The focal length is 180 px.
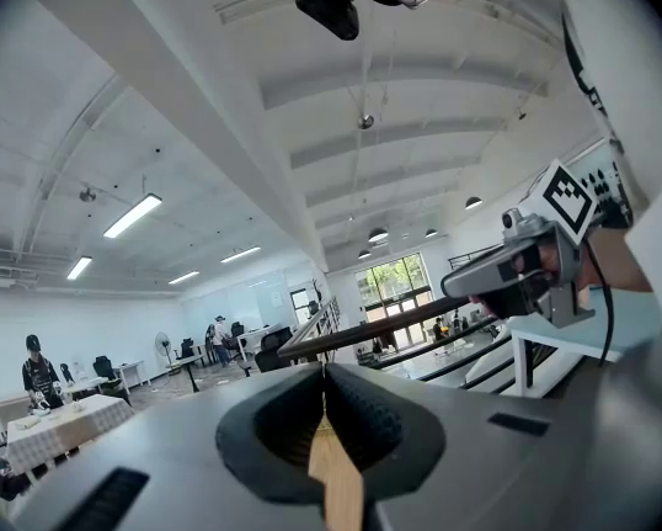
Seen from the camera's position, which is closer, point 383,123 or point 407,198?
point 383,123

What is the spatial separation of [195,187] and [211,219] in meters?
1.309

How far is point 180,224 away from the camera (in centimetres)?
334.8

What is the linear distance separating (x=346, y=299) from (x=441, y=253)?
3742 mm

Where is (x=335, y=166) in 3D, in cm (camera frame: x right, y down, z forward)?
(11.1, -217.5, 383.4)

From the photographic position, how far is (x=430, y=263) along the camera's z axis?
237.96 inches

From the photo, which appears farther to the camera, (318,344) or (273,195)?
(273,195)

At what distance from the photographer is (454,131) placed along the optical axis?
322.6 centimetres

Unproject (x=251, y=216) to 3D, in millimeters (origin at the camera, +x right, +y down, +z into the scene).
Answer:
(-2098, -1322, 4607)

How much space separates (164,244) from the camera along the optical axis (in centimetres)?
392.5

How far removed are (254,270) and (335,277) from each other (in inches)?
105.75

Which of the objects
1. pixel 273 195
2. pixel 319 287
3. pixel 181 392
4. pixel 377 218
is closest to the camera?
pixel 273 195

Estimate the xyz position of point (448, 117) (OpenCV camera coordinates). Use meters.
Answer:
(2.550, -3.159, 3.029)

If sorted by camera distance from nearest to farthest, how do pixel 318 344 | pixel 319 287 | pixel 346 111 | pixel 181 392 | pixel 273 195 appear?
pixel 318 344 → pixel 273 195 → pixel 346 111 → pixel 181 392 → pixel 319 287

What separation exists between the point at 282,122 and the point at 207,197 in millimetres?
2154

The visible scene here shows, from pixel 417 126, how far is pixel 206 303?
7618 millimetres

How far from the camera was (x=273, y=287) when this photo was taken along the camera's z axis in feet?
18.446

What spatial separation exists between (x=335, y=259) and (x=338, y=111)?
4433mm

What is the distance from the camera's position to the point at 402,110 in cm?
271.4

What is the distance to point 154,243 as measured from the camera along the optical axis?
363.9cm

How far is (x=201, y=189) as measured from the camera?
9.671 feet

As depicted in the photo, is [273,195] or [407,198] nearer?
[273,195]

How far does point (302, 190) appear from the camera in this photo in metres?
4.320
